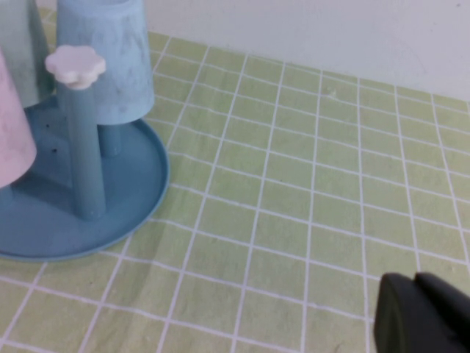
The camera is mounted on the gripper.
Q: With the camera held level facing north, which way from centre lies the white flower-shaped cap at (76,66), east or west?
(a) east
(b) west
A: (b)
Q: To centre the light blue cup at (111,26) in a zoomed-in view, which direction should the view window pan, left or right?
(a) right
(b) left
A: (b)
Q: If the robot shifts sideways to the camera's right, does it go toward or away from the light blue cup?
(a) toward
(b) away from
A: (b)
